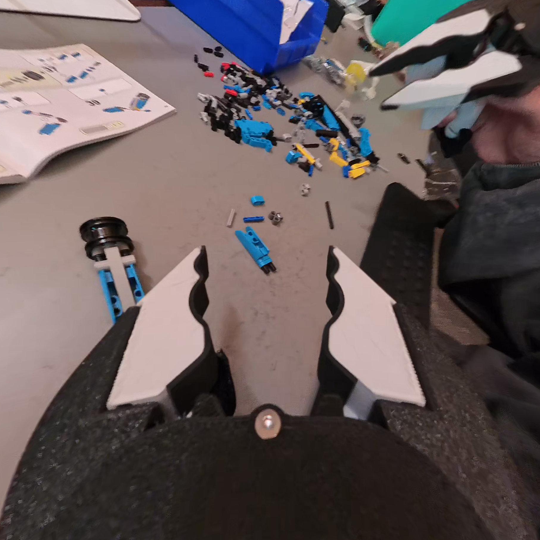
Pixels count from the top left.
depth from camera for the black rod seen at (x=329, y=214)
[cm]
32.2 centimetres

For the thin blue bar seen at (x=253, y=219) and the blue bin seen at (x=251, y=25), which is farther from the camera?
The blue bin

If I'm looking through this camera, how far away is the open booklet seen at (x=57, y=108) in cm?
22.0 centimetres

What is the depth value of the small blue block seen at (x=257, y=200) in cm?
27.3 centimetres

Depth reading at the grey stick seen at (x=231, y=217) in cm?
25.1 centimetres

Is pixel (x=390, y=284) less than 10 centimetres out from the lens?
No

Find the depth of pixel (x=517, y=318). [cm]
30.8 centimetres

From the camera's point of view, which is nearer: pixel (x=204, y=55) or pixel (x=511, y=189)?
Pixel (x=511, y=189)

